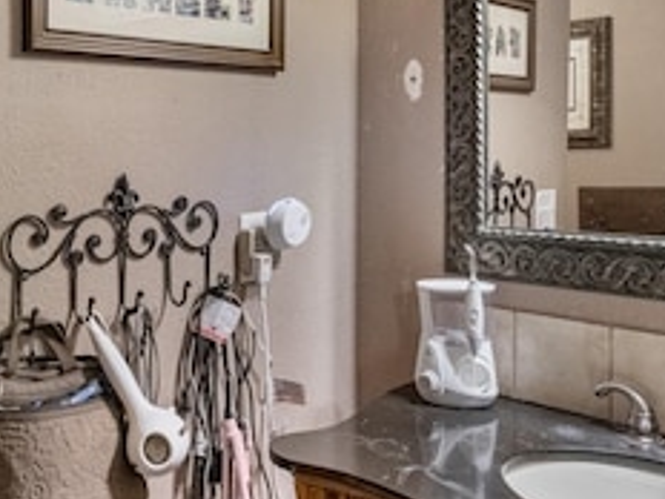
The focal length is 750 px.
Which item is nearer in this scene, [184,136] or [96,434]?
[96,434]

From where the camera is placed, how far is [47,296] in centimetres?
117

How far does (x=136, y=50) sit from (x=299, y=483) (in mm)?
745

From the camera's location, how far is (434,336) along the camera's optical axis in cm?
156

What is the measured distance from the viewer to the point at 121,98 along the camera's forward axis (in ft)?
4.09

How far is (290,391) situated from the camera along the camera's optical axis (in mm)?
1664

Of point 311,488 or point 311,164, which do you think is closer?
point 311,488

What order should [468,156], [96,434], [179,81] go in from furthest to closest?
[468,156]
[179,81]
[96,434]

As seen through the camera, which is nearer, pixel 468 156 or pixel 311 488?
pixel 311 488

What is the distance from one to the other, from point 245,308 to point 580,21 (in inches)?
32.3

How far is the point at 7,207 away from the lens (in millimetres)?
1088

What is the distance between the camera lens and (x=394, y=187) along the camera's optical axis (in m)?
1.74

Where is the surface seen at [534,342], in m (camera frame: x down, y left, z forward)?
(0.15, -0.34, 1.58)

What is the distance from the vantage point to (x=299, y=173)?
164 cm

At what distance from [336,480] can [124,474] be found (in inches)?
12.3

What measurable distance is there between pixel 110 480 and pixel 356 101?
100 cm

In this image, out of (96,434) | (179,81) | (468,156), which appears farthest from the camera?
(468,156)

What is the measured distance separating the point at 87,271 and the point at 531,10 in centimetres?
97

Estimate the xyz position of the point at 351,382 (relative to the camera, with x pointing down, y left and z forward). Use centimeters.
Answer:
(29, -2, 184)

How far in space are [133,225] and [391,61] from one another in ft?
2.39

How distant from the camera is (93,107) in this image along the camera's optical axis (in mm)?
1200

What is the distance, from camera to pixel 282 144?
1.59 meters

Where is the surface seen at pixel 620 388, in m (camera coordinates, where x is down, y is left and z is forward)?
(0.21, -0.44, 1.46)
